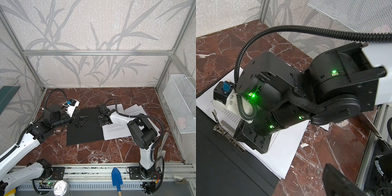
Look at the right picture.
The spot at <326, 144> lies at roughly 0.484 meters from the camera.
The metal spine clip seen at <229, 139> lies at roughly 0.338 meters from the camera.
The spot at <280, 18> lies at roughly 0.775 meters from the camera.
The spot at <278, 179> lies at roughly 0.353 meters from the camera.
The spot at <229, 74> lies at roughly 0.450 meters from the camera.
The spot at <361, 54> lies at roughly 0.203 meters from the camera.
